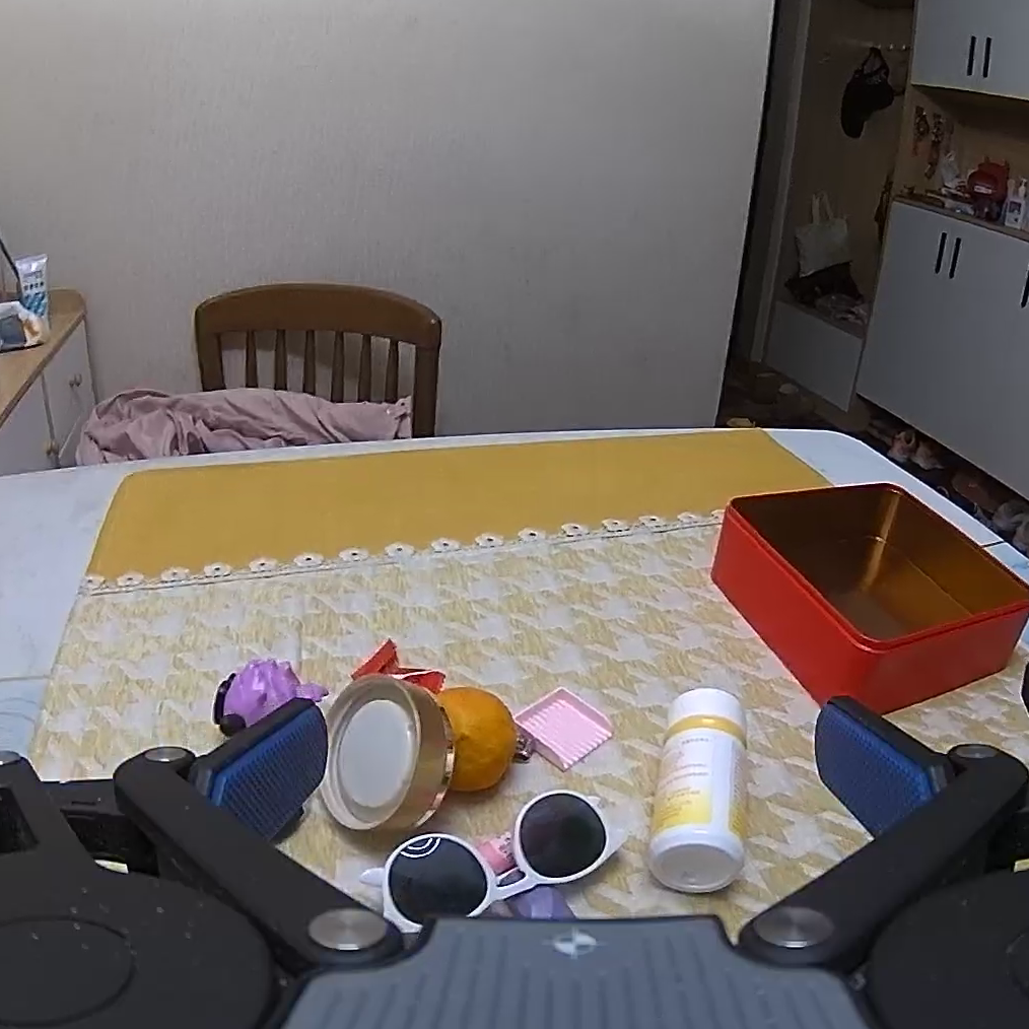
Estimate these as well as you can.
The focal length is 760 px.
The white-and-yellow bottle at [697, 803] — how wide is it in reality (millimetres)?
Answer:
45 millimetres or so.
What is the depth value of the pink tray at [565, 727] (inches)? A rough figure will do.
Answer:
Roughly 17 inches.
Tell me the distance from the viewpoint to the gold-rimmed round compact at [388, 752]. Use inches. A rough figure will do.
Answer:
Roughly 13 inches.
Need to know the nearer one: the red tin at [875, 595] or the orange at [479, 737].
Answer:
It's the orange.
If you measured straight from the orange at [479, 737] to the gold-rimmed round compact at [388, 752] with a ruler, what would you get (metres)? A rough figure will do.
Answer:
Best guess: 0.05 metres.
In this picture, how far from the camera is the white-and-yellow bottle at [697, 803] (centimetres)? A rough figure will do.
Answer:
33 centimetres or so.
